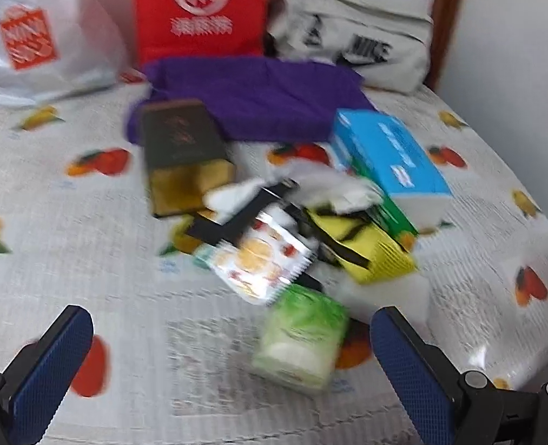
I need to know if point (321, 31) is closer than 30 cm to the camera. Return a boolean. False
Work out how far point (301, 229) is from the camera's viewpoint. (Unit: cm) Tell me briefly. I'd say 27.1 cm.
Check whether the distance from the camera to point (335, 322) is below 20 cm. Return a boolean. False
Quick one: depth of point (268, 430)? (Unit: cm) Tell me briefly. About 19.8 cm from the camera.
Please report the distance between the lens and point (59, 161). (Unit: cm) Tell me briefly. I'd estimate 34.5 cm.
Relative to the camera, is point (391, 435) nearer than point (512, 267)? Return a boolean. True
